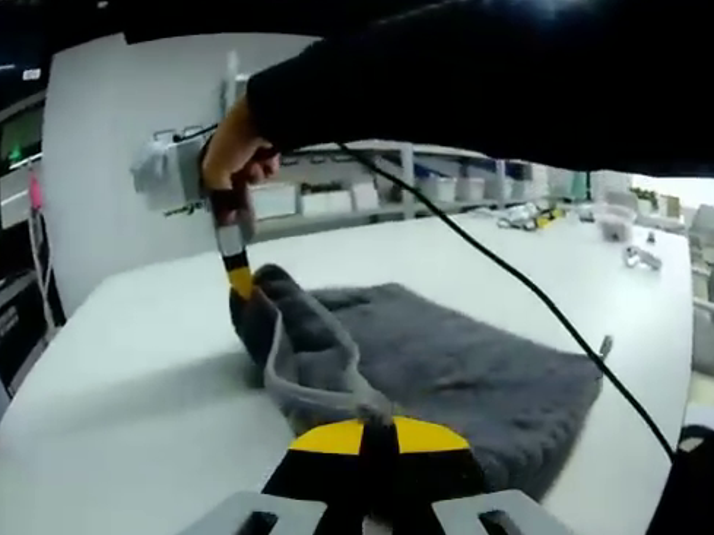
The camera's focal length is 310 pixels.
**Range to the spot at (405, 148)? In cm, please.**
254.6 centimeters from the camera.

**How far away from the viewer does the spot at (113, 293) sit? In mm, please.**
The depth is 726 millimeters.

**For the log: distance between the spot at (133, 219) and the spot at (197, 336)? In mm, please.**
They're about 2351 millimeters apart.

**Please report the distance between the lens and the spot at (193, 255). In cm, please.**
It's about 245.6 centimeters away.

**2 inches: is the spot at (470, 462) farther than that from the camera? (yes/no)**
yes

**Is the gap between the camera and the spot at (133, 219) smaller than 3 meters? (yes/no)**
yes

